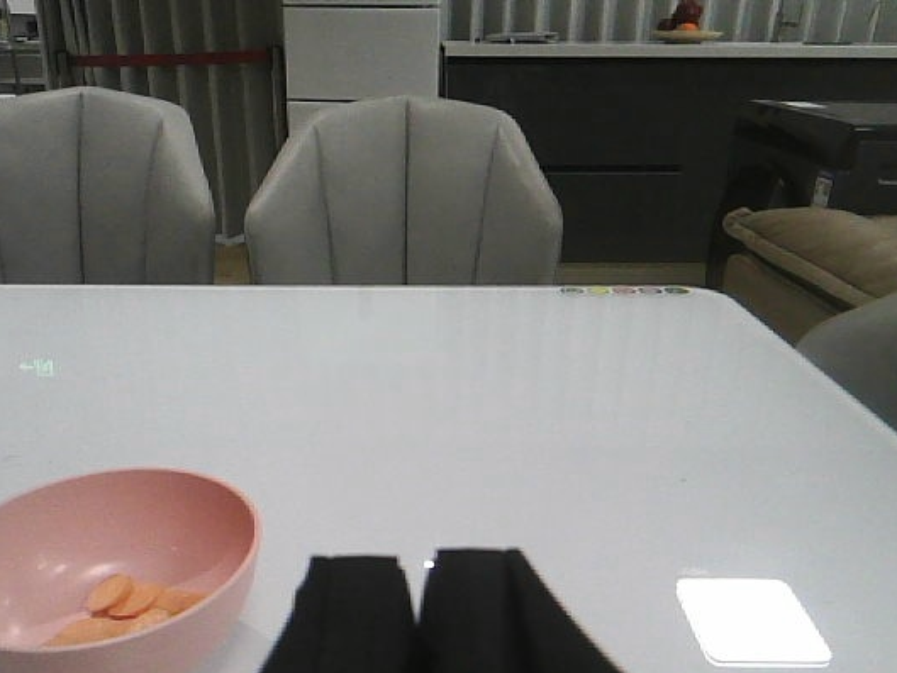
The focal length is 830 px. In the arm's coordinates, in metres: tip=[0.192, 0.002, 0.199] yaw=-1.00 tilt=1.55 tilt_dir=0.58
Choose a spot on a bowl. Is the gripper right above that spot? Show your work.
Bowl: pixel (12, 580)
Going straight down, the gripper lands at: (417, 617)
Offset right in the picture: about -0.188 m
Offset up in the picture: about 0.225 m
Picture right, in the arm's axes = (cos(yaw), sin(yaw)) = (cos(-1.00), sin(-1.00)) = (0.540, -0.841)
Picture up, in the arm's axes = (-sin(yaw), cos(yaw)) = (0.841, 0.540)
Move = offset right * picture right + offset up * picture up = -0.188 * (0.540, -0.841) + 0.225 * (0.841, 0.540) = (0.088, 0.280) m
Goal = tip + move = (0.192, 0.002) + (0.088, 0.280) = (0.280, 0.282) m
Length of the move = sqrt(0.088^2 + 0.280^2) = 0.294 m
Lined up (within 0.02 m)? 0.294 >= 0.02, so no
